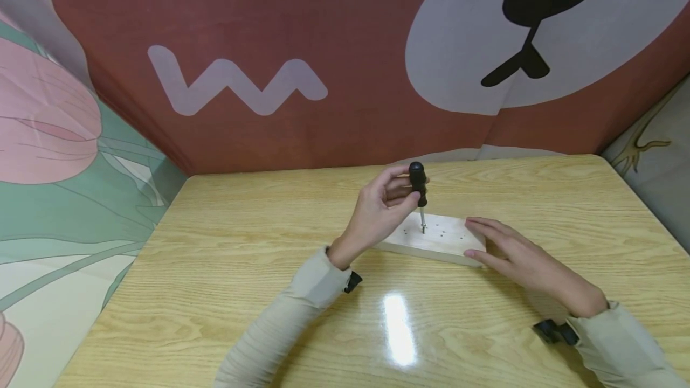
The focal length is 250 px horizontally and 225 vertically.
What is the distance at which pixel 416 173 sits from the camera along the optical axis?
319 mm

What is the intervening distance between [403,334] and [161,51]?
599 mm

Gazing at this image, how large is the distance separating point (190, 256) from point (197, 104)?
1.115 feet

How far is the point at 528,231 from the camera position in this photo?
0.453 meters

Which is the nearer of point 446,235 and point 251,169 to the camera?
point 446,235

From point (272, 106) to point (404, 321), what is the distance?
456 mm

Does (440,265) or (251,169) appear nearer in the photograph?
(440,265)

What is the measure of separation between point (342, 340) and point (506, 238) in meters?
0.295

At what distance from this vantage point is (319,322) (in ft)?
1.342

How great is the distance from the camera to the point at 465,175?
56.1 cm

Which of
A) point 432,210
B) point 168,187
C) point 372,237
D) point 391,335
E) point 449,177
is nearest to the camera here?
point 372,237

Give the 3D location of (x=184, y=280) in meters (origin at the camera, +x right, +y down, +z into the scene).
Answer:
(-0.310, 0.190, 0.501)

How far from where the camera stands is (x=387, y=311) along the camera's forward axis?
406 mm

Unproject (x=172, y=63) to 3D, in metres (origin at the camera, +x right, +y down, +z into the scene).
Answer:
(-0.268, -0.228, 0.402)

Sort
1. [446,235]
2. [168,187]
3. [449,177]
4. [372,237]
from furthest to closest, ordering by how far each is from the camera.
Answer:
1. [168,187]
2. [449,177]
3. [446,235]
4. [372,237]

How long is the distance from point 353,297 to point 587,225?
433 mm

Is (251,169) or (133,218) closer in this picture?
(133,218)

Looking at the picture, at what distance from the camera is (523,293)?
0.393 metres

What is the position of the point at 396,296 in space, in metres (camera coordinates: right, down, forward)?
(0.088, 0.187, 0.419)

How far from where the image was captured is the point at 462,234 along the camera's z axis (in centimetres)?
43.3

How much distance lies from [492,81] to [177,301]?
0.690 m

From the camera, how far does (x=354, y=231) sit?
327mm

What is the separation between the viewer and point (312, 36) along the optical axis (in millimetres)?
344
